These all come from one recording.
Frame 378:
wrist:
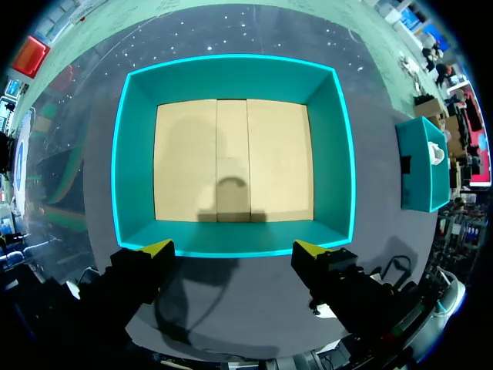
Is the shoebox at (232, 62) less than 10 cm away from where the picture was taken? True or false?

false

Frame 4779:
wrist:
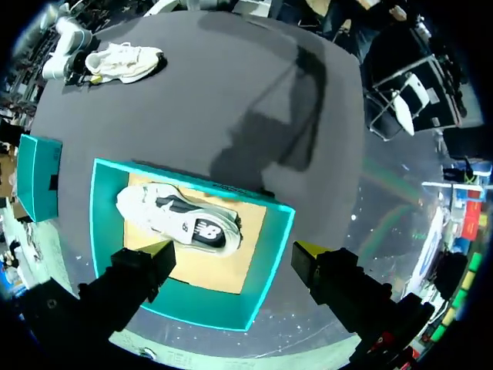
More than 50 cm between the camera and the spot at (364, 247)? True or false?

true

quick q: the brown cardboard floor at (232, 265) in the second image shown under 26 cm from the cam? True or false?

false

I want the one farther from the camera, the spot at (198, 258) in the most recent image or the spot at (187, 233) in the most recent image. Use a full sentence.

Looking at the spot at (198, 258) in the most recent image and the spot at (187, 233) in the most recent image, the one further back is the spot at (198, 258) in the most recent image.

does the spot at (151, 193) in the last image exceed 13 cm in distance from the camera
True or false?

true

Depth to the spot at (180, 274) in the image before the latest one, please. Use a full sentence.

The spot at (180, 274) in the image before the latest one lies at roughly 33.6 cm from the camera.

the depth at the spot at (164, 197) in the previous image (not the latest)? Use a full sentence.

The spot at (164, 197) in the previous image (not the latest) is at a depth of 32.9 cm.

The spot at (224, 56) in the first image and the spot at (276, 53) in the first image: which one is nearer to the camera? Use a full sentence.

Depth-wise, of the spot at (224, 56) in the first image and the spot at (276, 53) in the first image, the nearer is the spot at (224, 56) in the first image.

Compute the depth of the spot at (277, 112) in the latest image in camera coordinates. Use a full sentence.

The spot at (277, 112) in the latest image appears at a camera distance of 37.7 cm.

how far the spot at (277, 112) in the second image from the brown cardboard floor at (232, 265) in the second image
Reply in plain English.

Straight-line distance, the spot at (277, 112) in the second image to the brown cardboard floor at (232, 265) in the second image: 40.7 cm.

